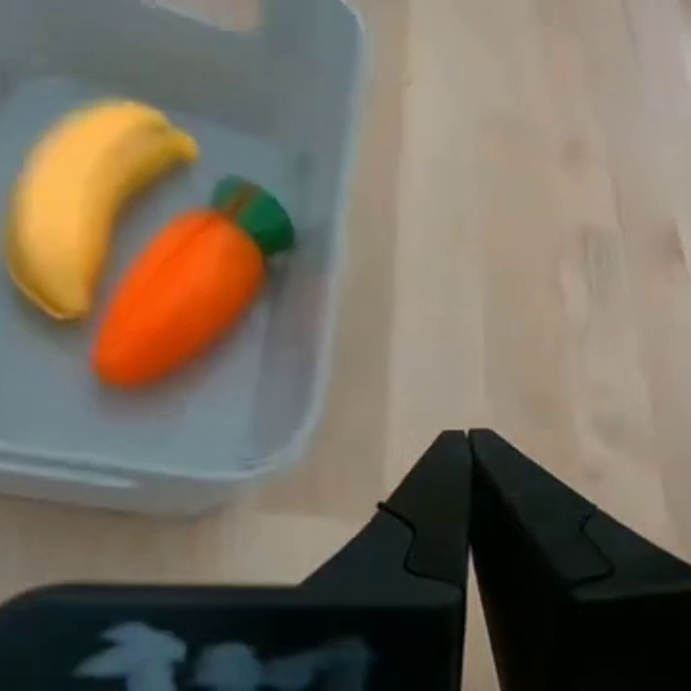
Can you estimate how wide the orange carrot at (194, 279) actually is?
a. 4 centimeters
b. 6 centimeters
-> a
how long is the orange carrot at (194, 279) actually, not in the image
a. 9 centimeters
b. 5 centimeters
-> a
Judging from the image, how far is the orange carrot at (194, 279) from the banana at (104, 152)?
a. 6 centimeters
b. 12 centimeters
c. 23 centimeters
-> a
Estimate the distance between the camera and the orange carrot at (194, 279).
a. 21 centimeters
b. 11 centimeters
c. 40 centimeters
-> a
